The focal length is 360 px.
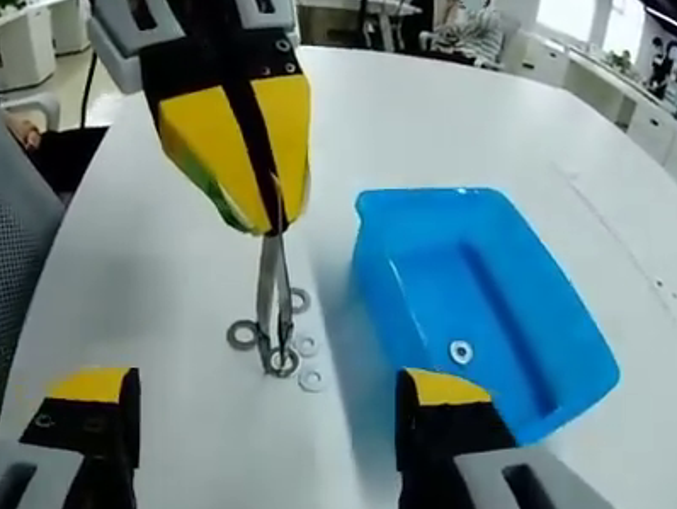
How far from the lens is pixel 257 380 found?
0.587ft

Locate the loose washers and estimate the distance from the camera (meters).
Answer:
(245,334), 0.196 meters

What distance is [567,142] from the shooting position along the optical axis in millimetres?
535

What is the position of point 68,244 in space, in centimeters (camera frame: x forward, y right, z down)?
(20.8, -19.4, -0.2)

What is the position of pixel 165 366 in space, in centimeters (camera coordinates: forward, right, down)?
(17.1, -8.9, 6.3)

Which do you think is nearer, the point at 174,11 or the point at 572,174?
the point at 174,11

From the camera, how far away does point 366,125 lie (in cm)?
41.2

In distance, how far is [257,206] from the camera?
101 mm

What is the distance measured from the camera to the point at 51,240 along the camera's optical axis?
219mm

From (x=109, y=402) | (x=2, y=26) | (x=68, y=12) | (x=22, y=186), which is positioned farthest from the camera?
(x=68, y=12)

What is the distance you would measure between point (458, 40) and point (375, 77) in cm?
180.7

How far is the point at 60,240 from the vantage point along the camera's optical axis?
0.207 meters

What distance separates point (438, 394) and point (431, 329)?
127 millimetres

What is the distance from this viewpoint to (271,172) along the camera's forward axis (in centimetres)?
10.4

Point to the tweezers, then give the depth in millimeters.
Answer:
[271,290], 127 millimeters

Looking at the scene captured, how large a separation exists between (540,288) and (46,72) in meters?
3.635

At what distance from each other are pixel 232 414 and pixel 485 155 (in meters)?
0.399

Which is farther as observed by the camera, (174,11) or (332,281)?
(332,281)

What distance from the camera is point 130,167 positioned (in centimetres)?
28.3
